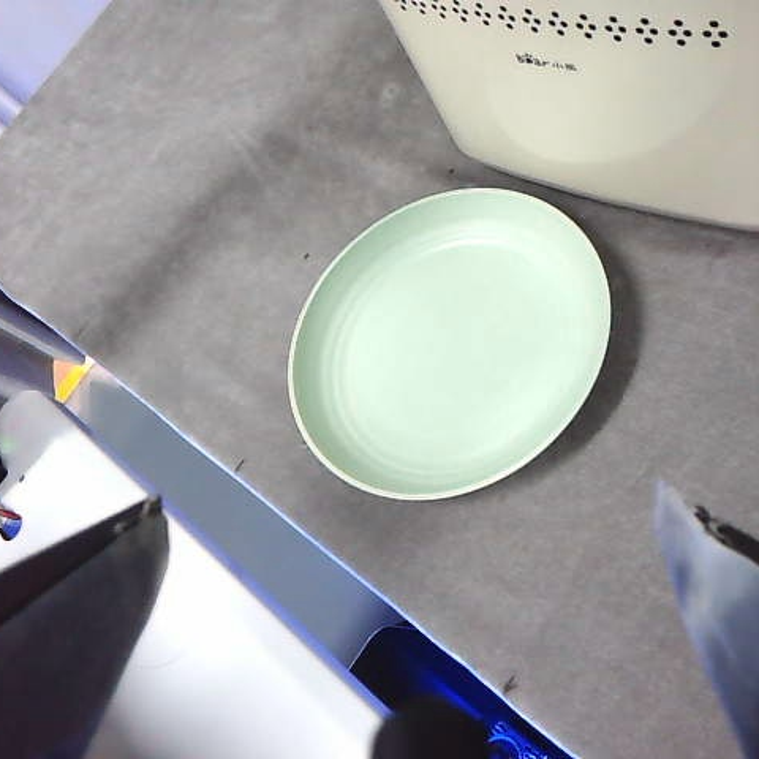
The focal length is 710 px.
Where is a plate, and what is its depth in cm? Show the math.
Location: (448, 339)
Edges: (326, 468), (572, 222)
Span in pixels = sqrt((572 - 326)^2 + (468 - 222)^2) = 348 px
True span ≈ 19.8 cm
Distance from the camera = focal length * true span / span in pixels = 710 * 19.8 / 348 = 40.4 cm
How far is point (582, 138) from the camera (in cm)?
36.6
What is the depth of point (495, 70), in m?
0.357
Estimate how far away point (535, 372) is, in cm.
39.6
